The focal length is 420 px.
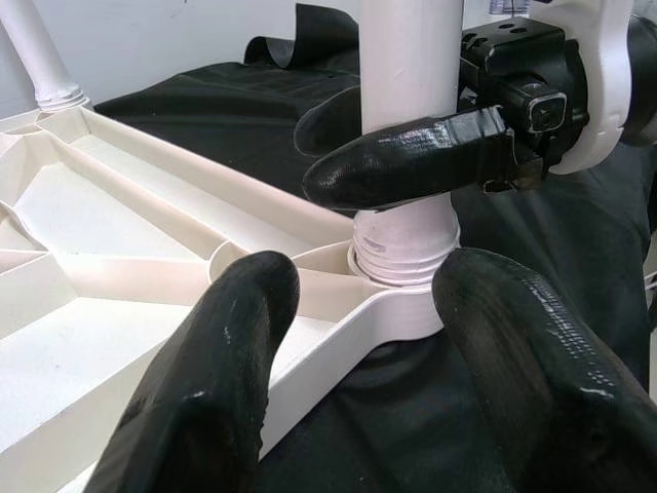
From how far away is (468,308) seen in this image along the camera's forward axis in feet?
0.267

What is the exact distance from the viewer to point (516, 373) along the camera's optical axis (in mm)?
63

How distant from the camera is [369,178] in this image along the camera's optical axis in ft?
0.399

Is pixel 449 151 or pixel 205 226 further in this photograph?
pixel 205 226

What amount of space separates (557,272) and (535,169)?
116 millimetres

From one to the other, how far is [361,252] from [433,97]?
7.4 cm

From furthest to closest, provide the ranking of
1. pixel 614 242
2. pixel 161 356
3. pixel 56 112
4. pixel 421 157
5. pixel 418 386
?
pixel 56 112, pixel 614 242, pixel 418 386, pixel 421 157, pixel 161 356

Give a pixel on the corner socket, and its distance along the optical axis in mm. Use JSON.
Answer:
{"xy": [406, 258], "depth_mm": 171}

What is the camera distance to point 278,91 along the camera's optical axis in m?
0.455

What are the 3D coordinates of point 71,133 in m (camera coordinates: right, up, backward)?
(-0.264, 0.116, -0.424)

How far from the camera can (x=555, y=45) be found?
0.129 m

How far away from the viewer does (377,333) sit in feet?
0.607

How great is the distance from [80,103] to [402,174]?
17.36 inches

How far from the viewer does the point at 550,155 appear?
0.446 ft

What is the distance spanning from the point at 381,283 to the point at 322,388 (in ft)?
0.164

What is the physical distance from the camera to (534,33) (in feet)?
0.430

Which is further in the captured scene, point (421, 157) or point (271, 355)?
point (421, 157)

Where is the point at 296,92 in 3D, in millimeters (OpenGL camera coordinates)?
(-37, 169, -458)
